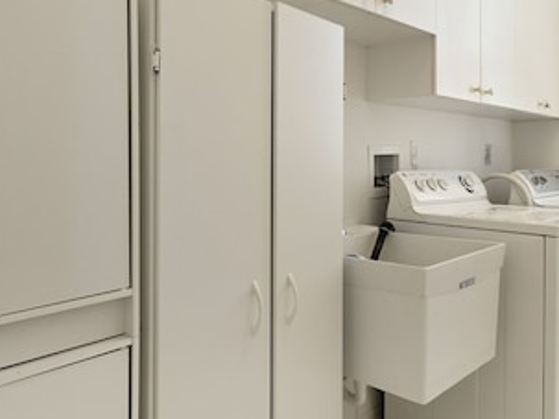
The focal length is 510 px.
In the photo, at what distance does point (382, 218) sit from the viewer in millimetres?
2307

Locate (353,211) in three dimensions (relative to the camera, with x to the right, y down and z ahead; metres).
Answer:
(0.32, 0.00, 2.18)

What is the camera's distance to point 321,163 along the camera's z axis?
1.44 meters

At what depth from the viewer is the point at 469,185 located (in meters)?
2.48

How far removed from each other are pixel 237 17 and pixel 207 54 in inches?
5.1

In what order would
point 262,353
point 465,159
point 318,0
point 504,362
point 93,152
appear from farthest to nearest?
point 465,159, point 504,362, point 318,0, point 262,353, point 93,152

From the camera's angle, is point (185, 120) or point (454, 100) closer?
point (185, 120)

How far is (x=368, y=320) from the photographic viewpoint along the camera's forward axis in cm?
157

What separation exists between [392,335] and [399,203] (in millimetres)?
755

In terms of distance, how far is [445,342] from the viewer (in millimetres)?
1514

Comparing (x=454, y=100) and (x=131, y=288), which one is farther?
(x=454, y=100)

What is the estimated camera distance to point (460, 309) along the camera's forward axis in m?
1.56

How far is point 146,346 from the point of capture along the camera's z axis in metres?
1.13

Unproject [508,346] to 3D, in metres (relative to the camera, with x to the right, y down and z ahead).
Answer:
(0.84, 0.49, 1.86)

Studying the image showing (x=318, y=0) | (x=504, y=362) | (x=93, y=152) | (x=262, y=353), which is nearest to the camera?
(x=93, y=152)

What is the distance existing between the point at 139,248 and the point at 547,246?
137 centimetres

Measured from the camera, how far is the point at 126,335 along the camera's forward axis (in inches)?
44.1

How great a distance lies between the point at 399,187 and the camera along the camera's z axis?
2.14 metres

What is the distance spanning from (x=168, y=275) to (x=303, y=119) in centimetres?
55

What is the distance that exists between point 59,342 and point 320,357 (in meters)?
0.71

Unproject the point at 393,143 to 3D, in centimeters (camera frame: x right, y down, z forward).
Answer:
(54, -32, 235)

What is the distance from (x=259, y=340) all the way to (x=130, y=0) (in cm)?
84

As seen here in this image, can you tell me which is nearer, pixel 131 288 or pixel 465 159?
pixel 131 288
